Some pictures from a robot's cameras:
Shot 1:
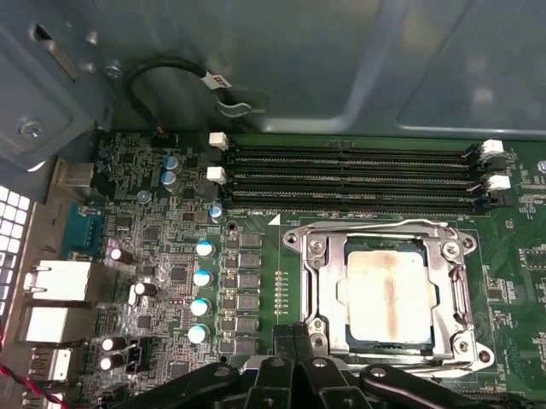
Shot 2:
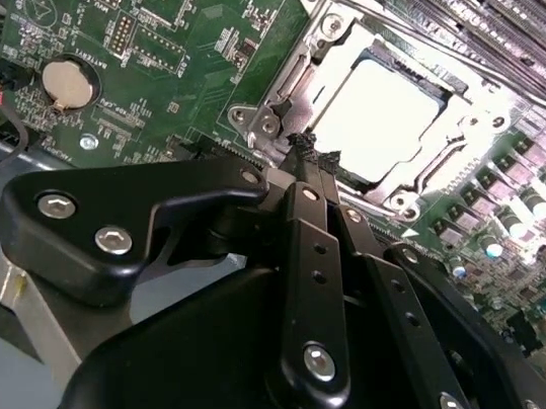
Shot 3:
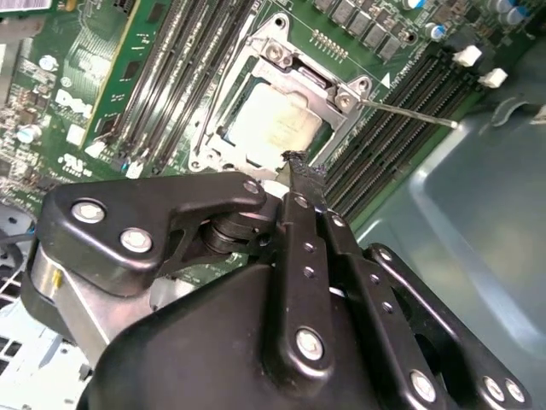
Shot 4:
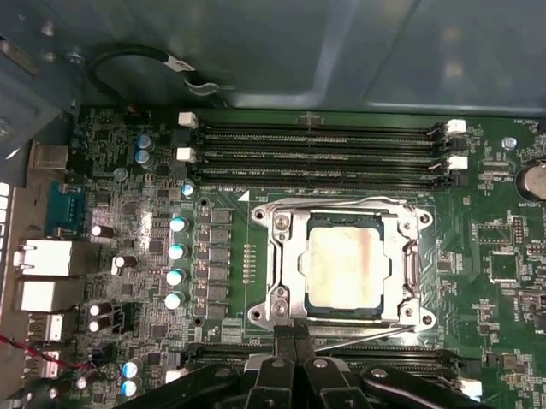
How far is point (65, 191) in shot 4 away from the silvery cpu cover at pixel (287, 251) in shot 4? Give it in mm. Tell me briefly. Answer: That's roughly 130 mm.
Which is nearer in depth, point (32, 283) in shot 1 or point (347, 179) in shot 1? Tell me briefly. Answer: Point (32, 283) in shot 1 sits closer.
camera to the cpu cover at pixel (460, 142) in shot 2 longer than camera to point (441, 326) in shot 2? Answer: yes
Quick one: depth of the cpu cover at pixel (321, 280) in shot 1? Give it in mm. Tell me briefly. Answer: Approximately 168 mm.
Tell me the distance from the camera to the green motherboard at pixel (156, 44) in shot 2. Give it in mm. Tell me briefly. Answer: About 156 mm from the camera.
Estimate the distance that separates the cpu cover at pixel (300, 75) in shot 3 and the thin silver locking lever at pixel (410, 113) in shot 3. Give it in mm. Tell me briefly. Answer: Estimated: 66 mm.
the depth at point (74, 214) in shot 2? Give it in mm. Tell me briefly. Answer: Roughly 74 mm from the viewpoint.
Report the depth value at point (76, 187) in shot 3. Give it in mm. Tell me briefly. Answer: I'd say 76 mm.
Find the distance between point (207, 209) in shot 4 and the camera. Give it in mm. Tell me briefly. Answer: Around 193 mm.
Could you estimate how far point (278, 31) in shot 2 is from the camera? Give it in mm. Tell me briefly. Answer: That's 150 mm.
